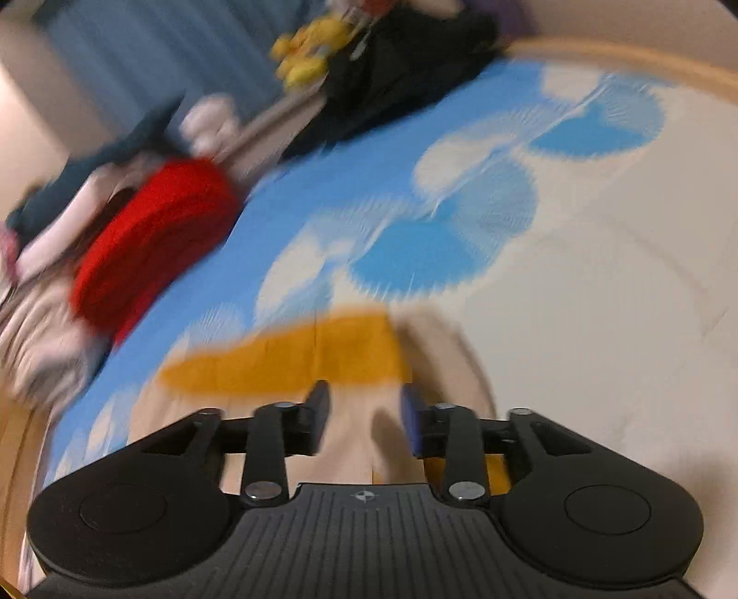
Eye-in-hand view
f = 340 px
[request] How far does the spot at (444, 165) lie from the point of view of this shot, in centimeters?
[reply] 47.1 centimeters
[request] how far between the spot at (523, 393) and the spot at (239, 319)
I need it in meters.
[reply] 0.429 meters
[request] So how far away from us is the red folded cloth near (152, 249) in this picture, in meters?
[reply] 0.736 meters
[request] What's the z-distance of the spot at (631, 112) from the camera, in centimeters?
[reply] 31.9 centimeters
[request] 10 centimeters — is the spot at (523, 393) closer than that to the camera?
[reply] no
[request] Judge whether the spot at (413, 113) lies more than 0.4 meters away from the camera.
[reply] yes
